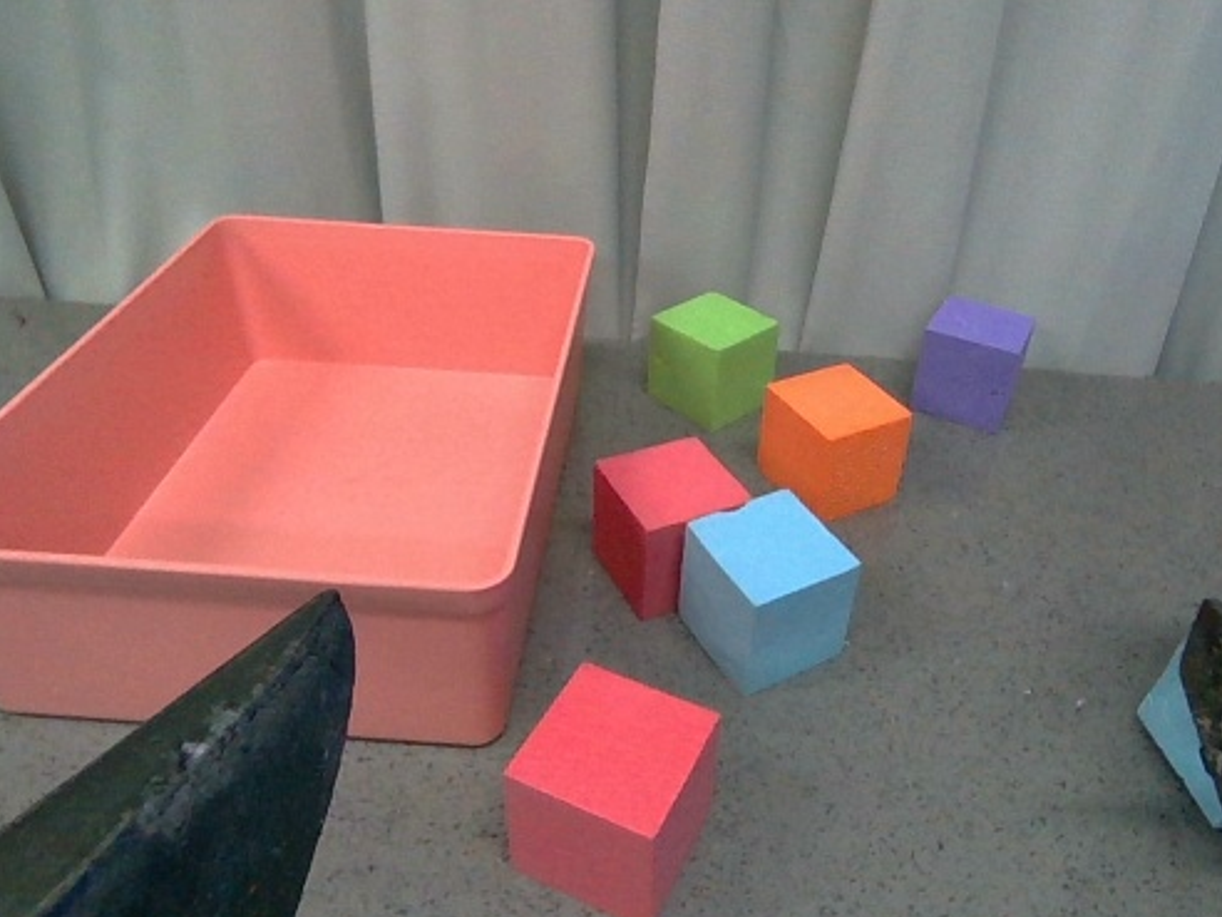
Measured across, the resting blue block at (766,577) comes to 0.08m.
